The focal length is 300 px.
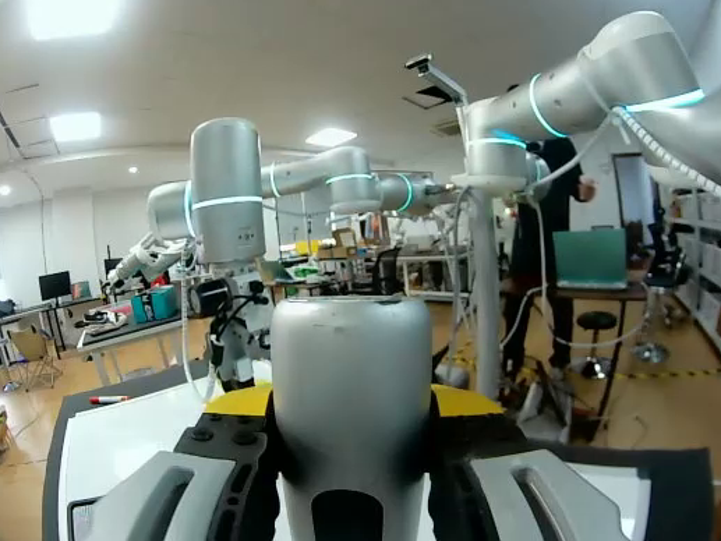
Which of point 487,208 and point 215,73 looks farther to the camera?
point 215,73

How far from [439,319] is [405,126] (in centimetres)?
282.2

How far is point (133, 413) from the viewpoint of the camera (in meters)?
0.45

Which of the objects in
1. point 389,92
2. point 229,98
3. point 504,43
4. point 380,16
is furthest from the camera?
point 389,92

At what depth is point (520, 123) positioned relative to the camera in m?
0.38

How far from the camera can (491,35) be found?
1.69 m

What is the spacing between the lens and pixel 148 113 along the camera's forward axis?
217.7 centimetres

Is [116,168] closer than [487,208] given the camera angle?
No

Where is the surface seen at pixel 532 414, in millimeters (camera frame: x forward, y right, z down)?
(900, 660, 562)

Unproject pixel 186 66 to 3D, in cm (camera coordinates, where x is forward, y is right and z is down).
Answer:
(167.4, -143.9, -167.3)

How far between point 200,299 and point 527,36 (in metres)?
2.88

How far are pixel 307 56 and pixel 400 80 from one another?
3.514ft

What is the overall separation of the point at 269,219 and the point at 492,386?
15.158 feet

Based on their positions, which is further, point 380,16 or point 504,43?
point 504,43

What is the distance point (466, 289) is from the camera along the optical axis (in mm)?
3473

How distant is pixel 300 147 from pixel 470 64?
3019mm

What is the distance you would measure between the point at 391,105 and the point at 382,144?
5.036 feet

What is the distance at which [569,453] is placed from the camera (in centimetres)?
26.8

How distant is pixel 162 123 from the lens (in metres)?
2.50

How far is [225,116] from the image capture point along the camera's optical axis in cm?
284.9

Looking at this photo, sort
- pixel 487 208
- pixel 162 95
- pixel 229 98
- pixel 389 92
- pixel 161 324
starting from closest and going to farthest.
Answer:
pixel 487 208 < pixel 161 324 < pixel 162 95 < pixel 229 98 < pixel 389 92

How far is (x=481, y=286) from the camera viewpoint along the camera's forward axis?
3.323ft

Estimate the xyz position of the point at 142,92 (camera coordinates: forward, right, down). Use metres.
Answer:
(1.781, -2.005, -1.620)
